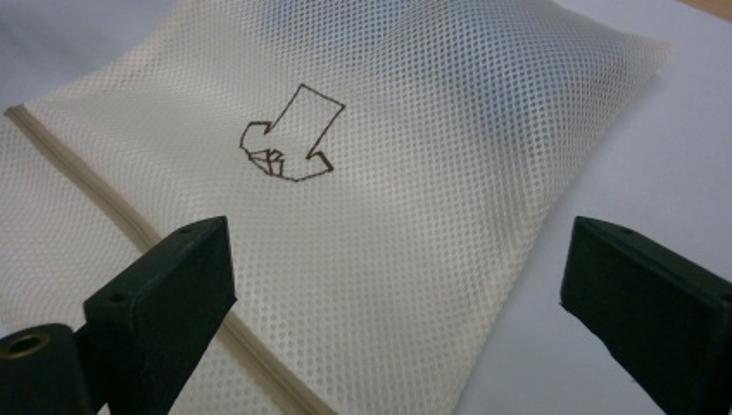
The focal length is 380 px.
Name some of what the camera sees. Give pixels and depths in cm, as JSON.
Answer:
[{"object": "bag", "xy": [415, 111], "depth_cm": 22.2}]

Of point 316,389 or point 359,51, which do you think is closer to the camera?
point 316,389

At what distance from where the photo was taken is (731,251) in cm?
19.8

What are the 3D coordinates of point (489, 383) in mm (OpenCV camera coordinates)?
(56, 79, 167)

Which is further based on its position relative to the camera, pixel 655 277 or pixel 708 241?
pixel 708 241

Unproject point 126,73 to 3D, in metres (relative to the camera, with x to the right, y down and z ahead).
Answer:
(-0.159, -0.089, 0.249)

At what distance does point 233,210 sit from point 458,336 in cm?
12.9

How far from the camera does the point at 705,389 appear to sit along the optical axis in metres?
0.062

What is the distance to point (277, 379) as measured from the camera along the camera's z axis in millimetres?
157

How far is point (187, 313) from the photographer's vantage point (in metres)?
0.075

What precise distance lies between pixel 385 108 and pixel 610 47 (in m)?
0.140

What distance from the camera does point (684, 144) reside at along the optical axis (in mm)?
232

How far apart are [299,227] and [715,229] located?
227 mm

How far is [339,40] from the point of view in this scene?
24.1 centimetres

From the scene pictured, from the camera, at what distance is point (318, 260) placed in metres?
0.188

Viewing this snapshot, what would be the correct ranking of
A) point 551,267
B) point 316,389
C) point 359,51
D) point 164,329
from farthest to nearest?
point 359,51 → point 551,267 → point 316,389 → point 164,329

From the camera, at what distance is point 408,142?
0.713ft

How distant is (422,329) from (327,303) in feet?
0.150
